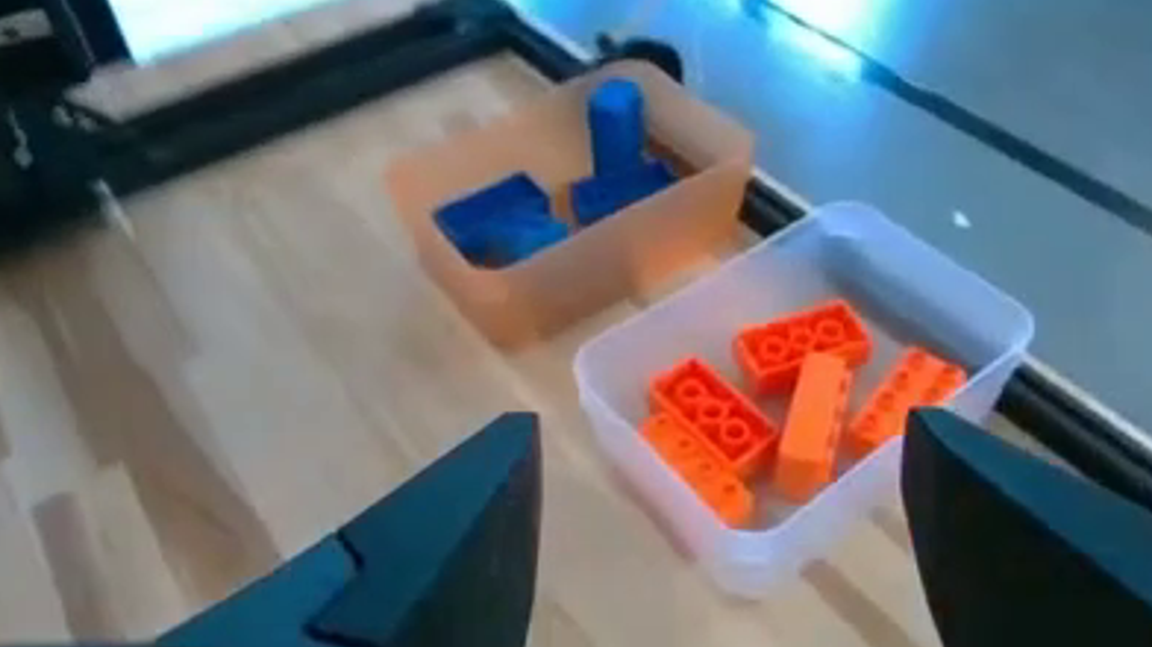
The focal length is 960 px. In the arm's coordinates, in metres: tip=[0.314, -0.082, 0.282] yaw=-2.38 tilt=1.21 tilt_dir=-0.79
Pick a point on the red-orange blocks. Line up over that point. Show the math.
Red-orange blocks: pixel (815, 427)
Spot straight below the gripper: below the picture
Error right in the picture ≈ 0.053 m
Error up in the picture ≈ 0.213 m
Picture right, in the arm's axes = (cos(yaw), sin(yaw)) = (cos(-2.38), sin(-2.38)) = (-0.724, -0.690)
Picture up, in the arm's axes = (-sin(yaw), cos(yaw)) = (0.690, -0.724)
Move = error right · picture right + error up · picture up = 0.053 · (-0.724, -0.690) + 0.213 · (0.690, -0.724) = (0.109, -0.191) m
Goal = tip + move = (0.314, -0.082) + (0.109, -0.191) = (0.423, -0.273) m
Distance to move = √(0.109² + (-0.191)²) = 0.220 m
Already lined up (within 0.02 m)? 0.220 ≥ 0.02, so no
